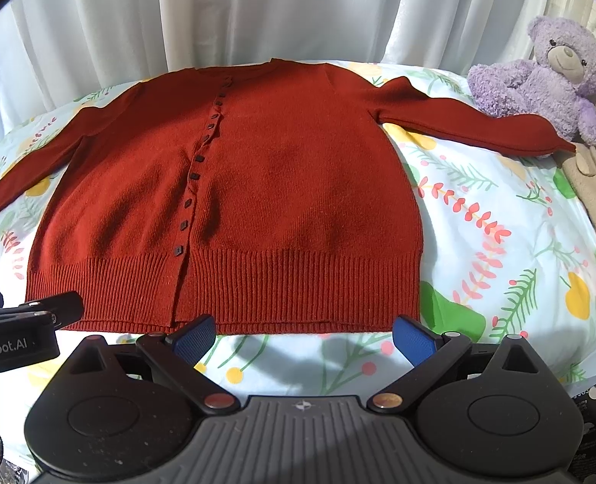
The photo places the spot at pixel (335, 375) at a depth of 0.173 m.
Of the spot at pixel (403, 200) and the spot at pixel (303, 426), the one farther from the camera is the spot at pixel (403, 200).
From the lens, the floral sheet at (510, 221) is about 0.257 m away.
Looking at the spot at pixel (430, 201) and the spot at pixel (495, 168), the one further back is the spot at pixel (495, 168).
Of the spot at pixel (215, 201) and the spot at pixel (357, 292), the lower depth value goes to the spot at pixel (357, 292).
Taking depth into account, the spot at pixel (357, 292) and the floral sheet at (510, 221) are 0.217 m apart.
